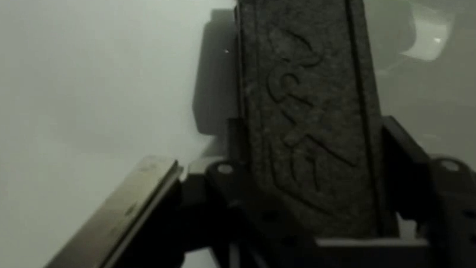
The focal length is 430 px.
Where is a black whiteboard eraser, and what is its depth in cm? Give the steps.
Position in the image: (305, 94)
Endpoints: (240, 115), (377, 95)
Span in the image = √((377 - 240)² + (115 - 95)²) = 138 px
Actual span ≈ 4.9 cm
Distance = focal length · actual span / span in the image = 430 · 4.9 / 138 = 15.3 cm
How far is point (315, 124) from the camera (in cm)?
15.1
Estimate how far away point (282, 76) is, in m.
0.16
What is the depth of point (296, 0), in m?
0.17
